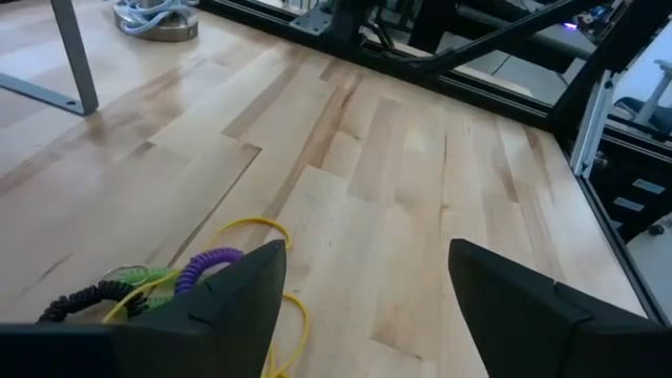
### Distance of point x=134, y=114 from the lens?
30.6 cm, roughly.

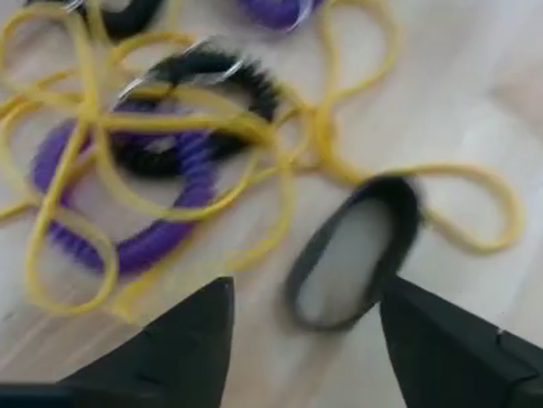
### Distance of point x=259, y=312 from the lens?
13.0 cm, roughly.

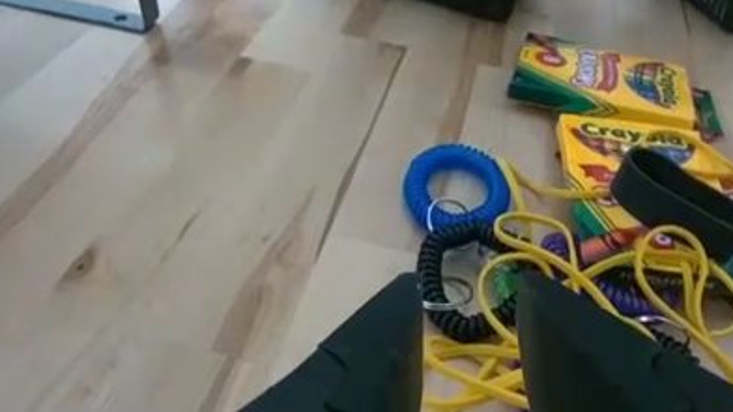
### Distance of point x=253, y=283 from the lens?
23.7 cm, roughly.

